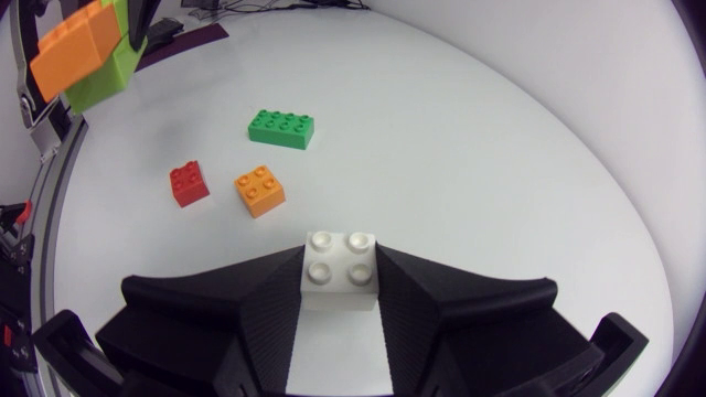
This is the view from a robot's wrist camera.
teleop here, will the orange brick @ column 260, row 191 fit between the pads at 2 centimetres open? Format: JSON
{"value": false}

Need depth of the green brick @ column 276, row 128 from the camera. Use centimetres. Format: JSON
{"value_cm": 24.1}

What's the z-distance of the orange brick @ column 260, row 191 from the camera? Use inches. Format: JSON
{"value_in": 7.5}

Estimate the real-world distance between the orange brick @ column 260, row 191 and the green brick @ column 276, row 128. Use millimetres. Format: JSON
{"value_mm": 79}

